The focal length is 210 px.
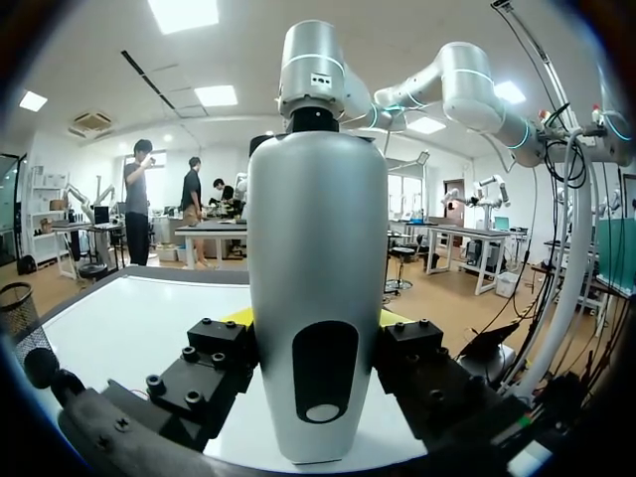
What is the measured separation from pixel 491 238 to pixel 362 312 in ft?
8.92

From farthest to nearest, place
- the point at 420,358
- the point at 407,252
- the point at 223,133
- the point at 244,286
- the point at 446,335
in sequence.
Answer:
the point at 223,133, the point at 407,252, the point at 446,335, the point at 244,286, the point at 420,358

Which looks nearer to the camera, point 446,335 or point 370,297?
point 370,297

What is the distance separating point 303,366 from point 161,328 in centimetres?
27.2

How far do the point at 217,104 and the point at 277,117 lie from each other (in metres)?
1.12

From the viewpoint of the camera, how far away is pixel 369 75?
6.518ft

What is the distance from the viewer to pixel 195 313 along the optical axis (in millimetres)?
277

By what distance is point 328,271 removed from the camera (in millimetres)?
68

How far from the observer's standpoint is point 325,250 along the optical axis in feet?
0.22

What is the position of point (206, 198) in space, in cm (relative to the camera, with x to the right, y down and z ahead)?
(-268.4, -83.4, 450.3)

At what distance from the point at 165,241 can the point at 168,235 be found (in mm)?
274

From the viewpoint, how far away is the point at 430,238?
2953 millimetres

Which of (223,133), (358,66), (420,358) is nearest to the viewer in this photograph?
(420,358)

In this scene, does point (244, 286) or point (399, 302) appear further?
point (399, 302)

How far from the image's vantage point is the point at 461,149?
4.09 meters

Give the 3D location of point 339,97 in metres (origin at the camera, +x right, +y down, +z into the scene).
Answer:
(0.029, -0.181, 0.239)

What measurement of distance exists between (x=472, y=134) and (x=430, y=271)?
2.96 meters

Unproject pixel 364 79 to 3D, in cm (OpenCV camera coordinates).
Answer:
(59.2, -196.0, 212.5)

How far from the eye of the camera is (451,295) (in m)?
2.05

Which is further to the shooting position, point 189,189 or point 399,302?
point 189,189

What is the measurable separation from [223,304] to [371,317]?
32.3 centimetres

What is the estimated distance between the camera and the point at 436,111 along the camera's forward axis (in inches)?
102.30

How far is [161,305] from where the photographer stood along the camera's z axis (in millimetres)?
274
